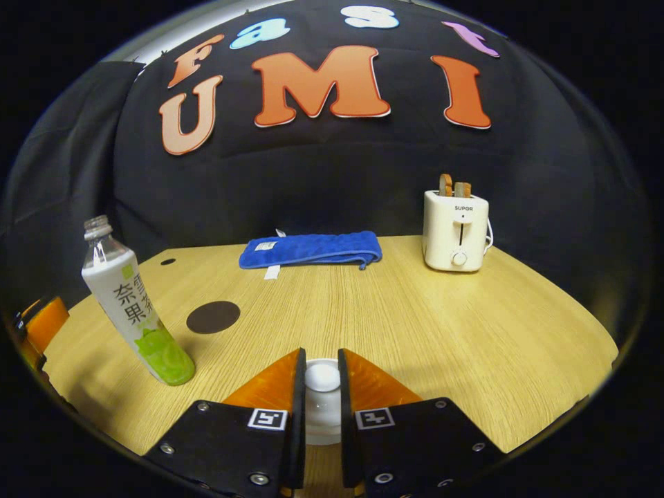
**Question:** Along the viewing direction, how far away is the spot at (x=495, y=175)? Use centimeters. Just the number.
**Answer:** 51.2

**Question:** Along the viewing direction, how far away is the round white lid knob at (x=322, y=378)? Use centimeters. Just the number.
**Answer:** 11.3

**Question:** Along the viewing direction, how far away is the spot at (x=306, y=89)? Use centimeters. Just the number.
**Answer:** 44.3

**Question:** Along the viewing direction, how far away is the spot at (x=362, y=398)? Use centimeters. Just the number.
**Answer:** 8.2

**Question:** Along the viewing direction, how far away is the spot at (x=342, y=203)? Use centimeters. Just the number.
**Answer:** 61.7

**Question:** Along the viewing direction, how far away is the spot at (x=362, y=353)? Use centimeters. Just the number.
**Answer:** 22.7

